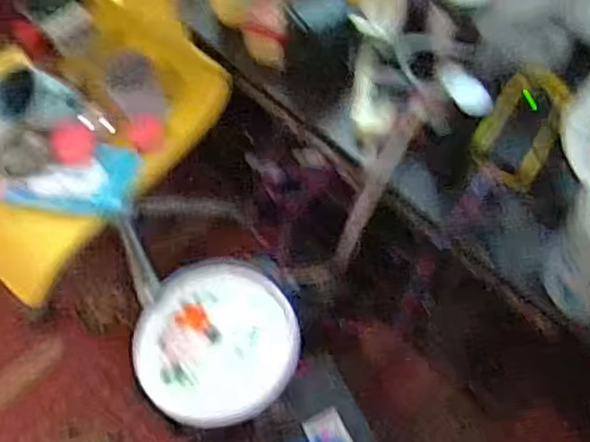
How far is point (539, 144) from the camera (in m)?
0.99
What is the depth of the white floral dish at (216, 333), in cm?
102.0
